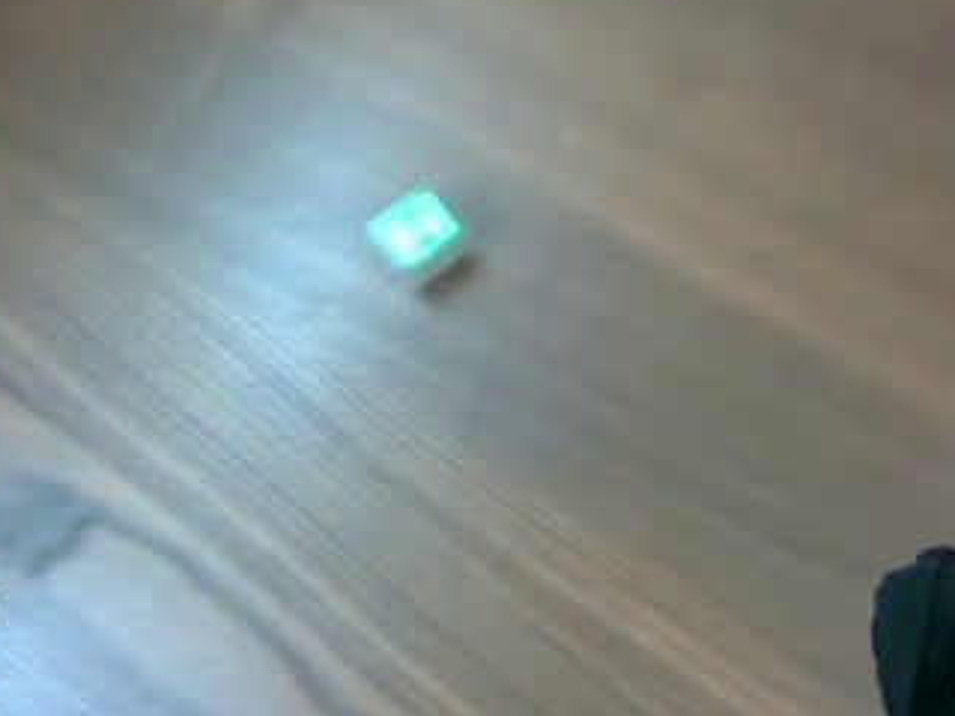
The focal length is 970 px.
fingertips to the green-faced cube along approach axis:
0.320 m
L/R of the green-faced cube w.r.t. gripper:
left
